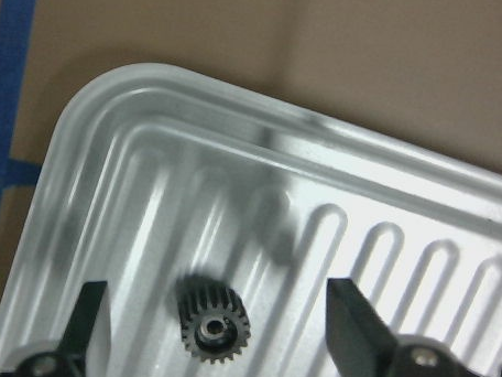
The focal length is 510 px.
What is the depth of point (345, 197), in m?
0.163
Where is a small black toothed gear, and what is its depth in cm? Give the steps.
Position in the image: (214, 318)
Edge pixels: (180, 327), (248, 319)
Size in pixels = sqrt((248 - 180)^2 + (327 - 319)^2) = 68 px
Real size ≈ 2.1 cm
Depth = focal length * real size / size in pixels = 510 * 2.1 / 68 = 15.8 cm
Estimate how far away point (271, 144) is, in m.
0.158
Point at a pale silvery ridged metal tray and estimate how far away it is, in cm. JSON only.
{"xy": [179, 173], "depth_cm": 15.9}
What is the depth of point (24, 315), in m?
0.162
